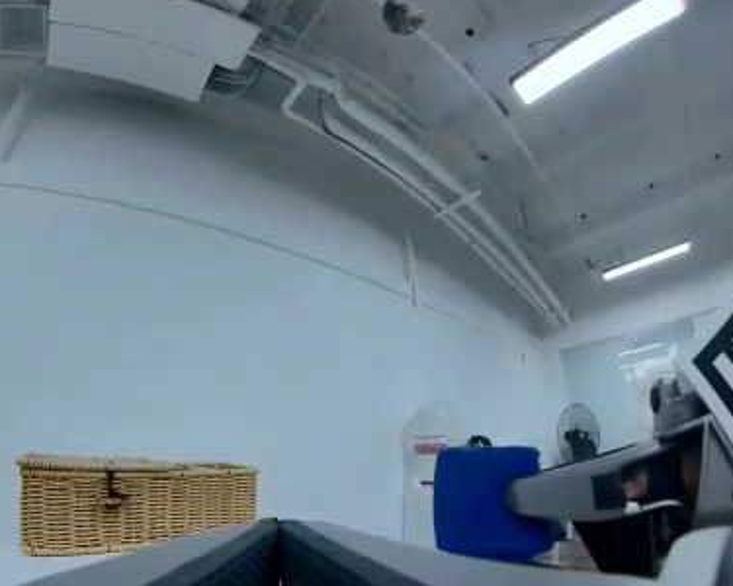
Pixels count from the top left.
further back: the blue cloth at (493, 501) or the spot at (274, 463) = The spot at (274, 463)
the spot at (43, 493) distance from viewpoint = 12.5 cm
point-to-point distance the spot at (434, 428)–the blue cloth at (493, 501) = 166.1 cm
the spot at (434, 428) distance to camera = 165.5 cm
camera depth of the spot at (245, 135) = 194.5 cm
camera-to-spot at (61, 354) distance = 67.5 cm
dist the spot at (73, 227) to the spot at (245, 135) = 136.6 cm
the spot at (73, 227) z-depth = 89.9 cm
